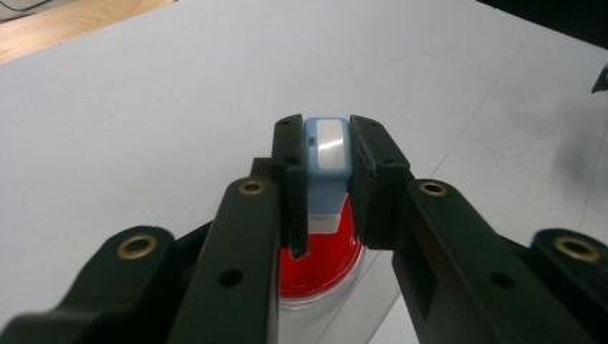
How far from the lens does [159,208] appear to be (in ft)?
0.57

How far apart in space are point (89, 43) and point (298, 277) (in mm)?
253

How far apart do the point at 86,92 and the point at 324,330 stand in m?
0.22

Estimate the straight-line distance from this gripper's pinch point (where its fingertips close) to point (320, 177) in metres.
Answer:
0.009

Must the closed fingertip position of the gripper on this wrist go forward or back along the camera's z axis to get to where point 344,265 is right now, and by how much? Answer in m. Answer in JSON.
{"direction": "forward", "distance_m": 0.046}

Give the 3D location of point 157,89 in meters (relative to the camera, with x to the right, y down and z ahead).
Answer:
(-0.109, -0.061, 0.229)

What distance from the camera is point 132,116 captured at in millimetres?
211

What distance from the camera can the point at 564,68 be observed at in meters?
0.32

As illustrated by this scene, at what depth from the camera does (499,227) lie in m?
0.19

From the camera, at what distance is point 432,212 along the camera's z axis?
0.229 feet

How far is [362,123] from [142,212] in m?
0.13

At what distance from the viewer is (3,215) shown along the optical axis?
0.16 meters

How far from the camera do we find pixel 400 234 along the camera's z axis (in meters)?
0.08

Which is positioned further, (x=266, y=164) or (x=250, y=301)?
(x=266, y=164)

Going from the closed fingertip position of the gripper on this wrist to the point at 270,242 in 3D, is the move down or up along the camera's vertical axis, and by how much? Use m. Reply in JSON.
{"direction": "down", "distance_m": 0.019}

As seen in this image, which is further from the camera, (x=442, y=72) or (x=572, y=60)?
(x=572, y=60)

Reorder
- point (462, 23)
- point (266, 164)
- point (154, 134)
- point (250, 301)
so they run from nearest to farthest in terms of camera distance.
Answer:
1. point (250, 301)
2. point (266, 164)
3. point (154, 134)
4. point (462, 23)

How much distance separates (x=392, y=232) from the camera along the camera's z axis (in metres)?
0.09

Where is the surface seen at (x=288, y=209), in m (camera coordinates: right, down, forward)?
(-0.004, 0.011, 0.088)

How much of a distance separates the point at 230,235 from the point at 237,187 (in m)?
0.02

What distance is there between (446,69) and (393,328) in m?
0.24

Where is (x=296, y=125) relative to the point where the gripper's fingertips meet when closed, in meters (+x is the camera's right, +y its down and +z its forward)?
(-0.007, -0.012, 0.000)

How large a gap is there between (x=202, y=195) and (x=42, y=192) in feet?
0.28

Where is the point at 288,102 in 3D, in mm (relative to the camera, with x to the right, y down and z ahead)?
(-12, -53, 237)

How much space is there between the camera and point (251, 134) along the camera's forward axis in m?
0.21

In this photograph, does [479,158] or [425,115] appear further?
[425,115]

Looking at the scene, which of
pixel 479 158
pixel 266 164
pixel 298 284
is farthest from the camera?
pixel 479 158
